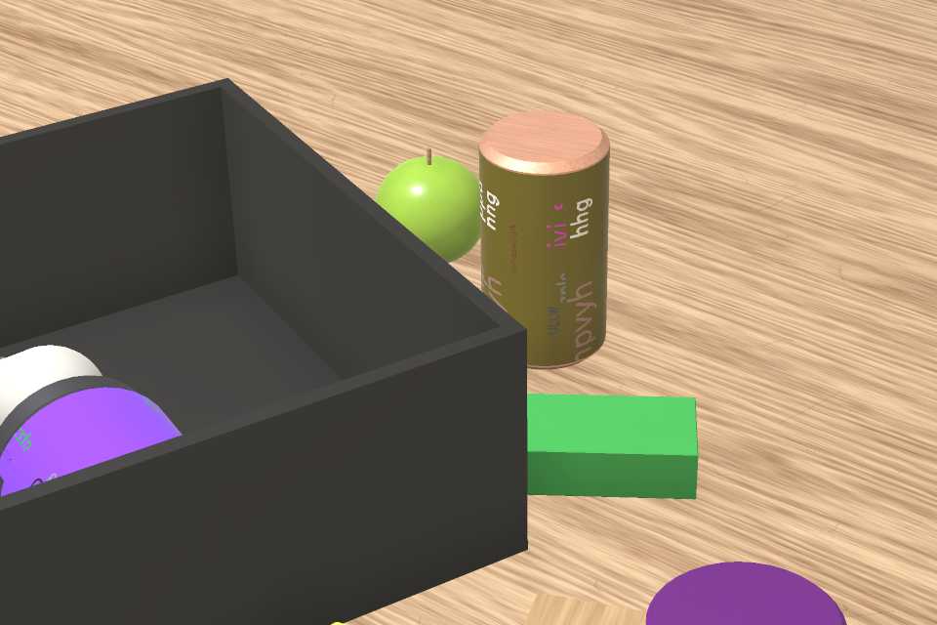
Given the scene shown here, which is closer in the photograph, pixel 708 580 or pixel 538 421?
pixel 708 580

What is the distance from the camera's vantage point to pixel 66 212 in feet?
3.44

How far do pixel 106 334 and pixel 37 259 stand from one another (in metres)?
0.06

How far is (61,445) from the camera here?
2.767ft

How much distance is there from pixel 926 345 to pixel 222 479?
0.43 meters

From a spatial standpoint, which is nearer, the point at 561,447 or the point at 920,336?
the point at 561,447

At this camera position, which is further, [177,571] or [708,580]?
[177,571]

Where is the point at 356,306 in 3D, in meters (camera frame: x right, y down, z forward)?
(-0.055, -0.003, 0.987)

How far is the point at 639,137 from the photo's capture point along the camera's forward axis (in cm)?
126.6

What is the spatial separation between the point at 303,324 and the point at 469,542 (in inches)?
8.31

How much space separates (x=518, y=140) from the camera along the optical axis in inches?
39.29

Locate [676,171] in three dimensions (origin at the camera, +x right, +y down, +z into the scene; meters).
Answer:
(0.128, -0.087, 1.226)

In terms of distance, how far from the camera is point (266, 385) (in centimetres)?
102.9

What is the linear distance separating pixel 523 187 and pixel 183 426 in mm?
209

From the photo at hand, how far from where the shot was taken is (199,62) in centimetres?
137.5

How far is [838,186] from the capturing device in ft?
3.96

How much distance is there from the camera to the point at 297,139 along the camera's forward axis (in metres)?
1.01
